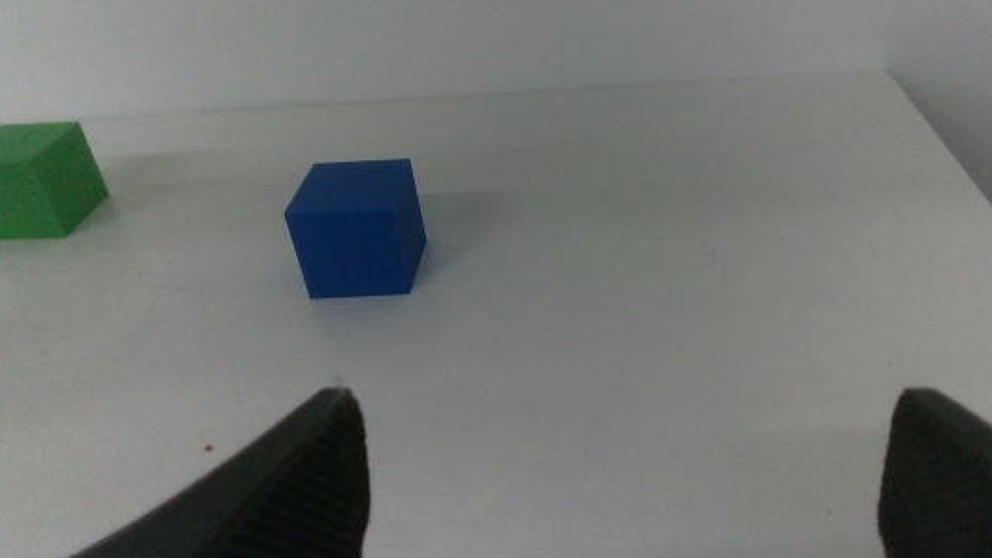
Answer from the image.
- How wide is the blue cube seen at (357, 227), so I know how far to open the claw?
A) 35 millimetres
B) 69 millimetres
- B) 69 millimetres
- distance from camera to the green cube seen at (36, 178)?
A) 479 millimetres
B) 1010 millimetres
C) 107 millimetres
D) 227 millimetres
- A) 479 millimetres
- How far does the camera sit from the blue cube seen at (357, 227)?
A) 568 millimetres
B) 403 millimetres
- B) 403 millimetres
